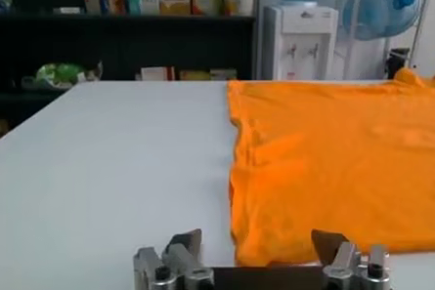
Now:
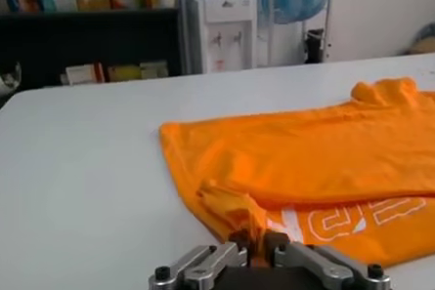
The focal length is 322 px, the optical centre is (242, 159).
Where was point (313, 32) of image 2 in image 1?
[397, 51]
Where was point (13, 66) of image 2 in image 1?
[96, 64]
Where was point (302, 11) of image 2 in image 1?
[388, 26]
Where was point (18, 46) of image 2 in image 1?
[103, 45]
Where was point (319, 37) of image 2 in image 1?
[403, 57]
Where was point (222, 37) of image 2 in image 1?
[297, 49]
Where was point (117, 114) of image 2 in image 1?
[171, 114]
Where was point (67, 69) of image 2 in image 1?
[142, 70]
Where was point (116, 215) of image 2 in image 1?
[139, 236]
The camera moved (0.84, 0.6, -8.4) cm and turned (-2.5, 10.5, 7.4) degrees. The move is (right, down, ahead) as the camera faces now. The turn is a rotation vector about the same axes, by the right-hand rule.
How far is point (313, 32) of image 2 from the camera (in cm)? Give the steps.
Same point in image 1: (397, 51)
Lens distortion: small
Corrected for the turn = (397, 51) rotated by (2.5, -10.5, -7.4) degrees = (317, 28)
Shift in x = 317 - 313 = 4 px, too small to triangulate
Estimated depth ≈ 201.8 cm
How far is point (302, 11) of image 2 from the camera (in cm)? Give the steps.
Same point in image 1: (388, 26)
Lens distortion: small
Corrected for the turn = (388, 26) rotated by (2.5, -10.5, -7.4) degrees = (306, 4)
Shift in y = 4 - 11 = -7 px, too small to triangulate
Estimated depth ≈ 162.8 cm
